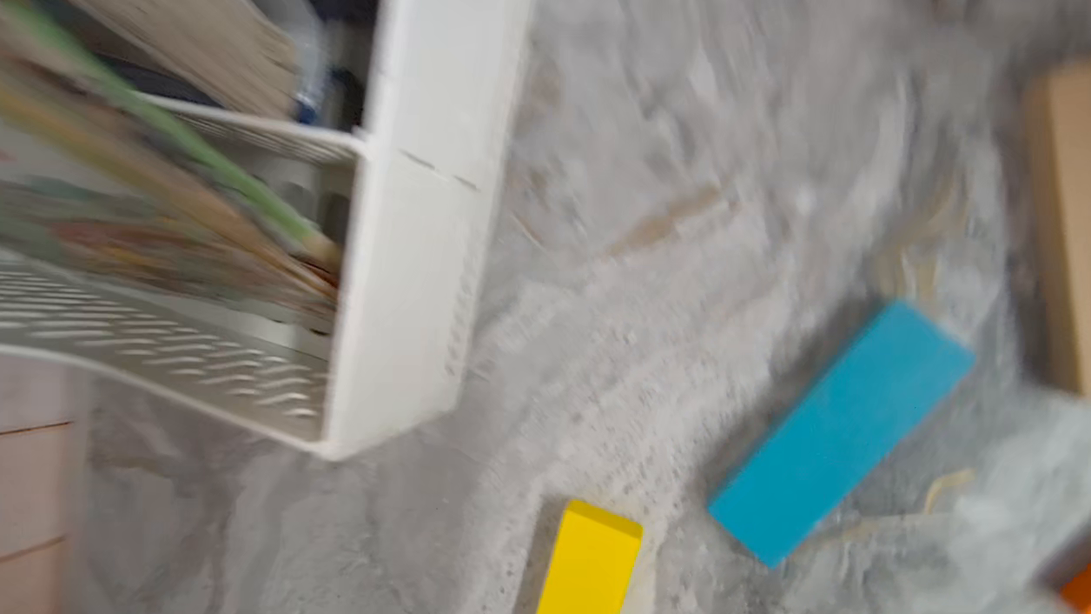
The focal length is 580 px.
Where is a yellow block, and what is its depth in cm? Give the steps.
Pixel: (598, 541)
Opposite edges: (546, 581), (622, 604)
Apparent span = sqrt((622 - 546)^2 + (604 - 581)^2) = 79 px
True span ≈ 2.9 cm
Depth = focal length * true span / apparent span = 580 * 2.9 / 79 = 21.3 cm
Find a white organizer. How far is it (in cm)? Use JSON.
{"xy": [384, 389], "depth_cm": 18.1}
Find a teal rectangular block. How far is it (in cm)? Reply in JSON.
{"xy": [899, 367], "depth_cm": 18.5}
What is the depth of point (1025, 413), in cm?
19.0
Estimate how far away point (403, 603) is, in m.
0.27
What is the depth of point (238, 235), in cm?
16.4
